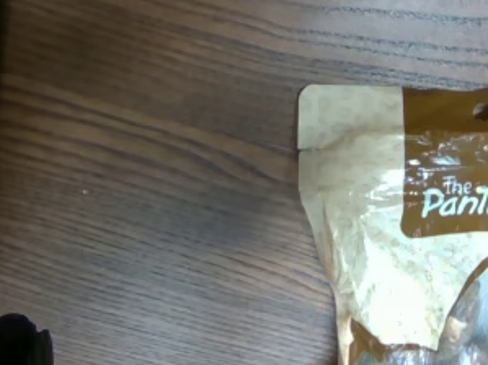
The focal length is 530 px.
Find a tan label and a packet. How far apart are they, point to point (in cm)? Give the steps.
Tan label: at (485, 136), depth ~ 21.5 cm
Packet: at (475, 189), depth ~ 21.8 cm
Difference in the image plane ~ 2.2 cm
Depth difference = 21.8 - 21.5 = 0.3 cm
Straight-line distance = sqrt(difference in the image plane**2 + depth difference**2) = sqrt(2.2**2 + 0.3**2) = 2.2 cm
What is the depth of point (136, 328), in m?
0.256
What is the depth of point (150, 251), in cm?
24.5
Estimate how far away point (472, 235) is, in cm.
22.4
